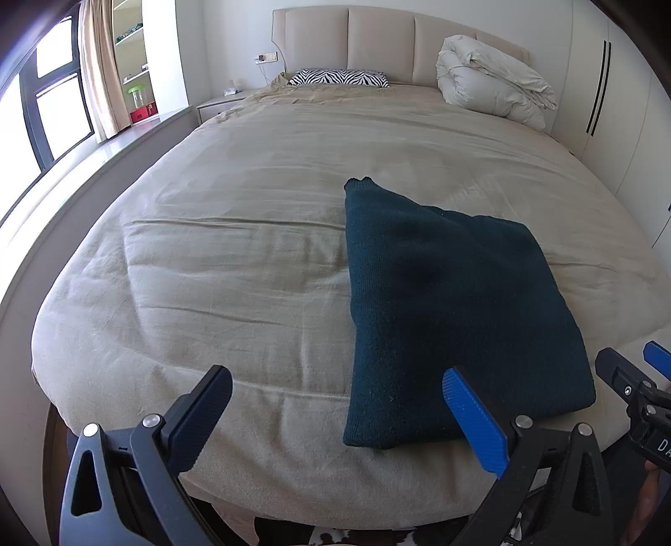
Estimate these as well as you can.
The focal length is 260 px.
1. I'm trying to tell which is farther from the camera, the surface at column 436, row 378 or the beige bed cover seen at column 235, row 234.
Looks like the beige bed cover seen at column 235, row 234.
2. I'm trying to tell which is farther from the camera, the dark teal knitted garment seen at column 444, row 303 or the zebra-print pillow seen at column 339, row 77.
Looks like the zebra-print pillow.
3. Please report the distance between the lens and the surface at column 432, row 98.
1.065 meters.
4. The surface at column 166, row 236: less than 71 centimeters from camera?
Yes
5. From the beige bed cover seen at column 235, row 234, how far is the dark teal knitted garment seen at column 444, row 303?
Looks like 0.246 meters.
